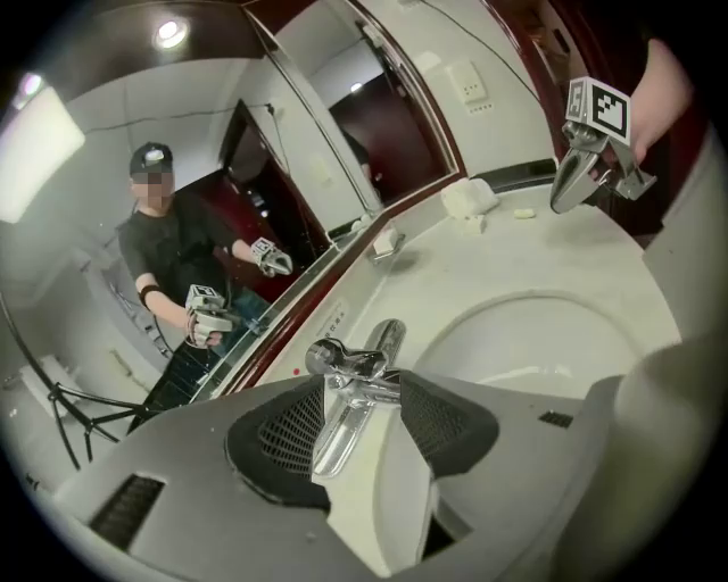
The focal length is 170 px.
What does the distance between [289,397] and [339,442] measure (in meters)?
0.187

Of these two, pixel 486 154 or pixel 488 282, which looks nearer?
pixel 488 282

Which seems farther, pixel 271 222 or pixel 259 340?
pixel 271 222

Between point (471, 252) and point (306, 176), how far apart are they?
90.6 cm

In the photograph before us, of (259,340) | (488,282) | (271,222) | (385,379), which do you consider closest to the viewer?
(385,379)

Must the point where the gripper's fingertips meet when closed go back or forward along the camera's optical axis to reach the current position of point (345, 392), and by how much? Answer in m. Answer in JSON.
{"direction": "forward", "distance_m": 0.067}

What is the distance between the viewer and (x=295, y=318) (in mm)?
260

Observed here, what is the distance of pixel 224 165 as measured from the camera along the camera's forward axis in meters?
1.056

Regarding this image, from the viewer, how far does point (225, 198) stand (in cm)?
116.1

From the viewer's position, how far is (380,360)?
6.66 inches

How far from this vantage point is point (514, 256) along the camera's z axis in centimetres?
27.4

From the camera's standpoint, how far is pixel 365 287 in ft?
1.296

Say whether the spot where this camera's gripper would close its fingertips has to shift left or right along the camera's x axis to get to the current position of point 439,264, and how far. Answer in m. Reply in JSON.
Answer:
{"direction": "right", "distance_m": 0.182}

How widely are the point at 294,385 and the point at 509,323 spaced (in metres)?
0.332

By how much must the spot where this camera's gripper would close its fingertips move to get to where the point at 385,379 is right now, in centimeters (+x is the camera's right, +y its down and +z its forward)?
(1.8, 4.1, 5.3)

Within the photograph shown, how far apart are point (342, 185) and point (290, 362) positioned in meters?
0.830

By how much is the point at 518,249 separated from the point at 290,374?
0.495 m

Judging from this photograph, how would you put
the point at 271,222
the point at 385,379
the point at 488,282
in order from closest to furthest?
1. the point at 385,379
2. the point at 488,282
3. the point at 271,222

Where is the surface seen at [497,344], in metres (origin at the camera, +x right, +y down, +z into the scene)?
(0.250, 0.105, 0.253)

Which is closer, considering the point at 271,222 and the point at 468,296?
the point at 468,296

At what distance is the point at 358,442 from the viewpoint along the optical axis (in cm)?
17.3

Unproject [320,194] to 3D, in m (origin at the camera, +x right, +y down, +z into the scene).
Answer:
(-0.220, -0.521, 0.884)

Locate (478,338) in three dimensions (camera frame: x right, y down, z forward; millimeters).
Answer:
(209, 90, 260)

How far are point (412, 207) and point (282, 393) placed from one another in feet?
1.864

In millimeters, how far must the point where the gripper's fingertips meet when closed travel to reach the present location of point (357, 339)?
222

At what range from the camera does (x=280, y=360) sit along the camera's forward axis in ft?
0.771

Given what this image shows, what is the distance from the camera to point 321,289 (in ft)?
0.998
